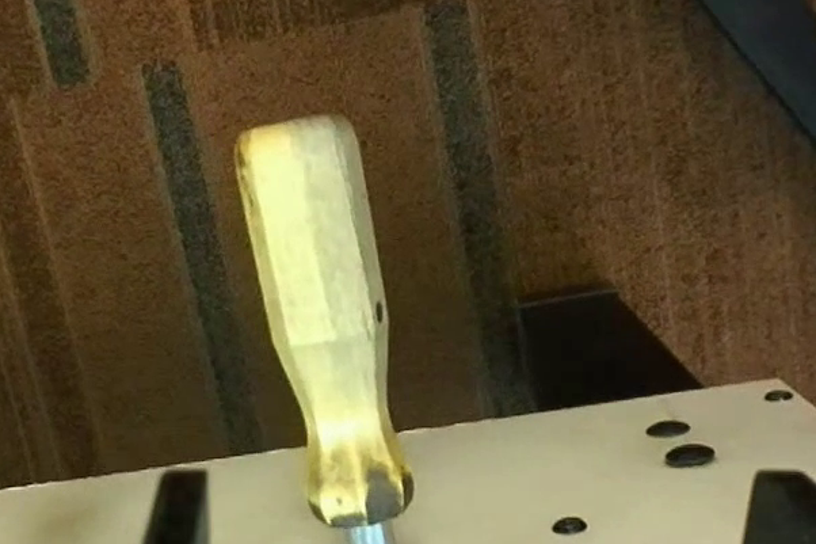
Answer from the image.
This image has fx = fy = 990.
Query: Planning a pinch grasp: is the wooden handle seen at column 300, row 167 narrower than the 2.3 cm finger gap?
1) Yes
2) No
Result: 2)
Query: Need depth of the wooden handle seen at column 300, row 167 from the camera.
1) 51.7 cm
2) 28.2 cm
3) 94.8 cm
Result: 2)
